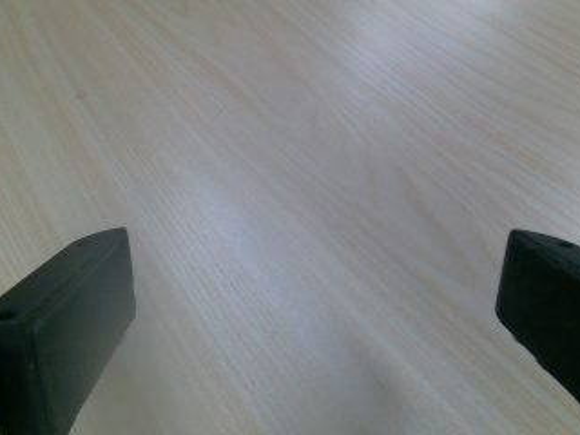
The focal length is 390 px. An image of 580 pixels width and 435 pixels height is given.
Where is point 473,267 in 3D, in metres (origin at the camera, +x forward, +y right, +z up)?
(0.172, 0.079, -0.022)

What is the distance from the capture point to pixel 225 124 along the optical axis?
206 millimetres

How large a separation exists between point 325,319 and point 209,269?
5.2cm

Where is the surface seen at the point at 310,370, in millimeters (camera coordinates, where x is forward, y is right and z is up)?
(145, 8, -57)

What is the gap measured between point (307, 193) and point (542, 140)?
13.4 centimetres

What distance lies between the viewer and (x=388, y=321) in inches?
6.16

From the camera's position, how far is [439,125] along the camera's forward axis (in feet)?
0.707

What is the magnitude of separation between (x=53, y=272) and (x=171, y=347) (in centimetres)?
8.4

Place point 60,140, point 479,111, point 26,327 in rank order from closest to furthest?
1. point 26,327
2. point 60,140
3. point 479,111

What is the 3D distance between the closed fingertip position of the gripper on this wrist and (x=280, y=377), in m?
0.059

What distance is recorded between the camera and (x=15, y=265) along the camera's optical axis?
158mm

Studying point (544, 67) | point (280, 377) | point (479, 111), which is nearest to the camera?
point (280, 377)

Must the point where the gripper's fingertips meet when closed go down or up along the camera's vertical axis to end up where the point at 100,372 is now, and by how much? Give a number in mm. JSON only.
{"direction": "down", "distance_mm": 22}

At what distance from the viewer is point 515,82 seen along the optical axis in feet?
0.783

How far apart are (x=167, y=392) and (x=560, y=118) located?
24.4 centimetres

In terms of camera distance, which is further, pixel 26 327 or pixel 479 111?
pixel 479 111

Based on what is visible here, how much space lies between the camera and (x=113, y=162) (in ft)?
0.618

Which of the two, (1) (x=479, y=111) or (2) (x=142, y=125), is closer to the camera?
(2) (x=142, y=125)

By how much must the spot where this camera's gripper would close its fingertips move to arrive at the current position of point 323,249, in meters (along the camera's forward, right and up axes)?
(0.059, 0.009, -0.005)

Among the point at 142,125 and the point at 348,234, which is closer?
the point at 348,234

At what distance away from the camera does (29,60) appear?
0.224m

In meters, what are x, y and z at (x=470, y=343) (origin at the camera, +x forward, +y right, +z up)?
(0.154, 0.070, -0.049)

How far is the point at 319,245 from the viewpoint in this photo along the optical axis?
0.172 m

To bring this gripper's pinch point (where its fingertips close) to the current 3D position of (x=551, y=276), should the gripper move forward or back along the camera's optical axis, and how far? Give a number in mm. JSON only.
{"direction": "back", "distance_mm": 31}

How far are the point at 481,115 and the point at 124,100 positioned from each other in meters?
0.197

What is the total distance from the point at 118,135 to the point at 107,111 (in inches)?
0.75

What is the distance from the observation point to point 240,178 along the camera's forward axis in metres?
0.188
